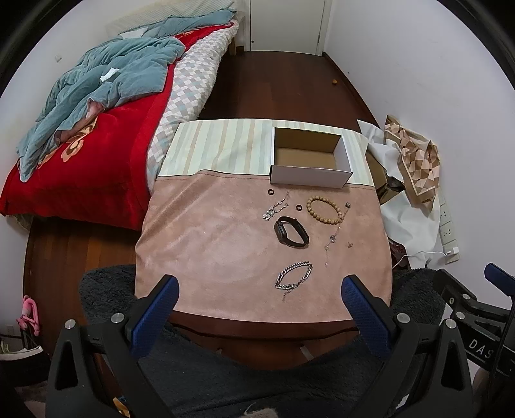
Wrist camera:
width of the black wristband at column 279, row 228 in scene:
0.075 meters
